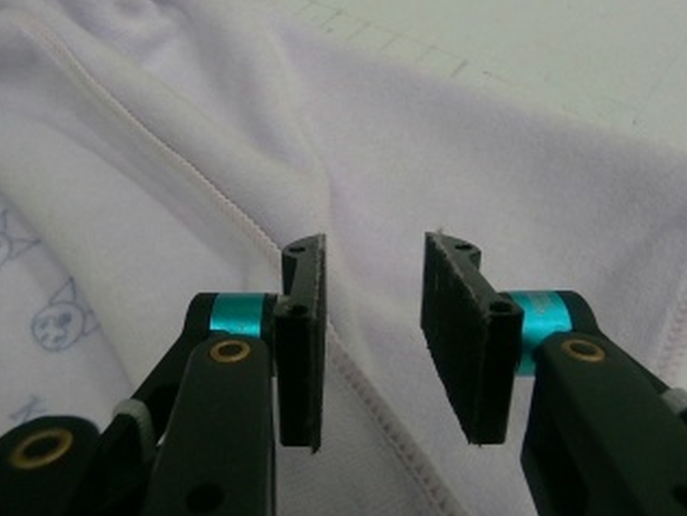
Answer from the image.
point x=230, y=122 depth from viewpoint = 7.5 inches
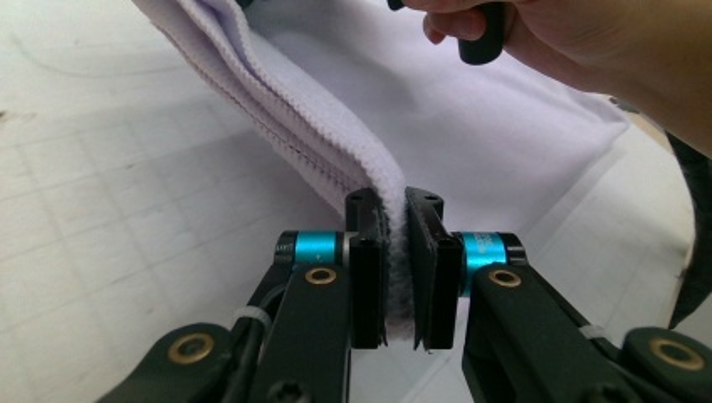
point x=429, y=61 depth from viewpoint = 10.7 inches
